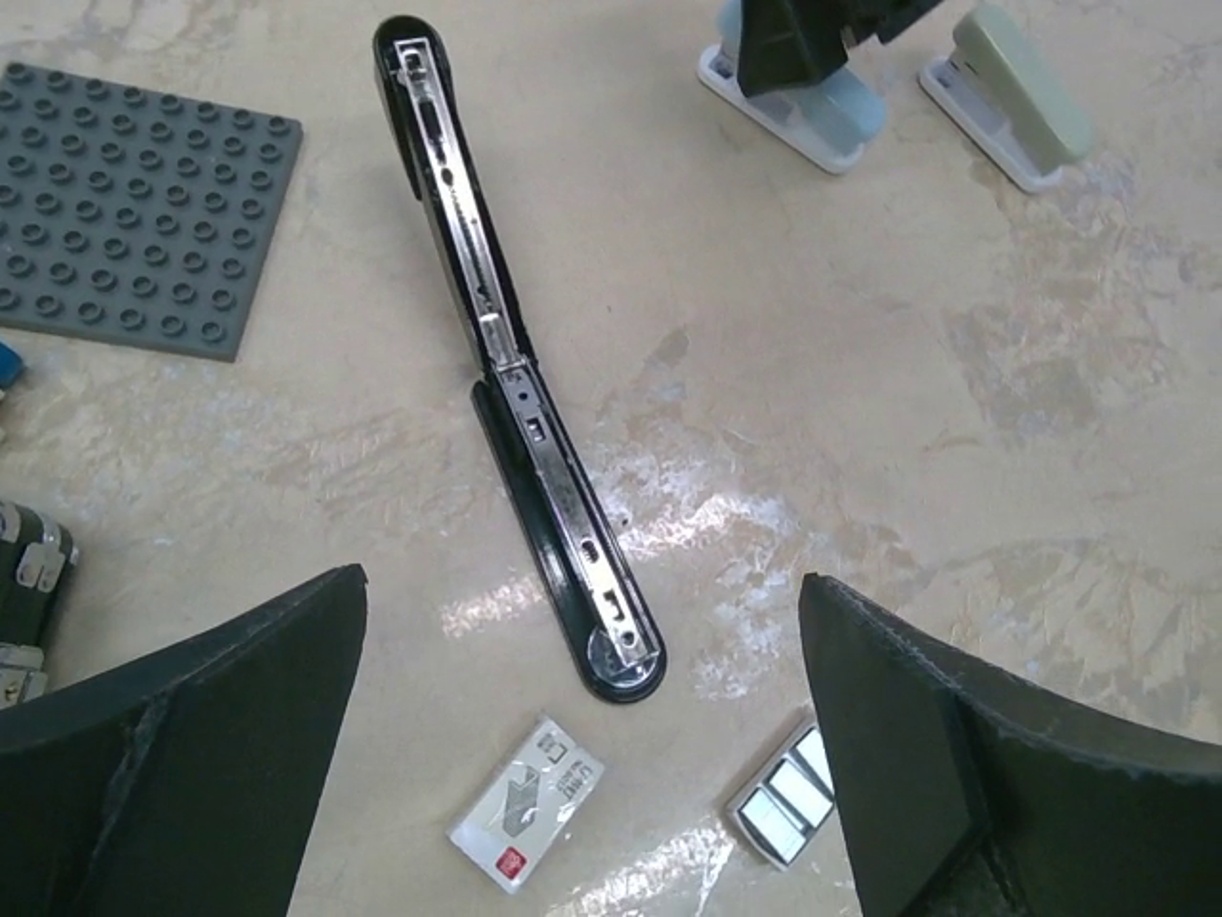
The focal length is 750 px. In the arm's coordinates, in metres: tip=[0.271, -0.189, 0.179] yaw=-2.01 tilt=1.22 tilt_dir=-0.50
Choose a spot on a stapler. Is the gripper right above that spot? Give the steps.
Stapler: at (995, 86)
Spot straight below the gripper: (534, 672)
Gap right in the picture ≈ 0.246 m
Gap up in the picture ≈ 0.322 m
Picture right, in the arm's axes = (cos(yaw), sin(yaw)) = (cos(-2.01), sin(-2.01)) = (-0.425, -0.905)
Picture up, in the arm's axes = (-sin(yaw), cos(yaw)) = (0.905, -0.425)
Move = gap right * picture right + gap up * picture up = 0.246 * (-0.425, -0.905) + 0.322 * (0.905, -0.425) = (0.187, -0.359) m
Goal = tip + move = (0.271, -0.189) + (0.187, -0.359) = (0.458, -0.548) m
Distance to move = sqrt(0.187^2 + (-0.359)^2) = 0.405 m
Lined up (within 0.02 m)? 0.405 >= 0.02, so no
